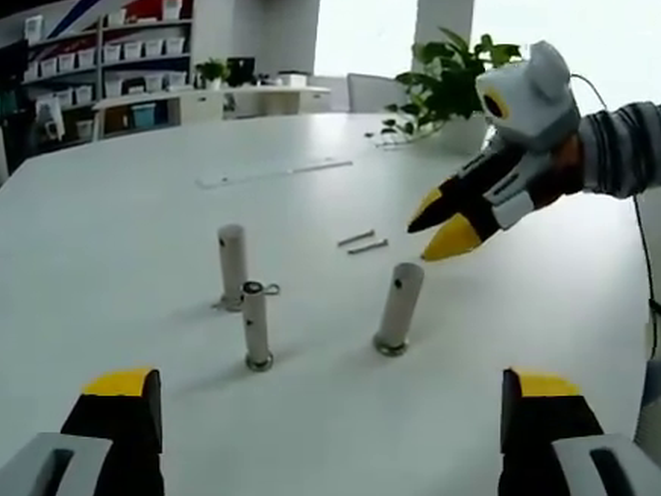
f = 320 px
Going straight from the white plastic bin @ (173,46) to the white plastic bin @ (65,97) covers 189.8 cm.
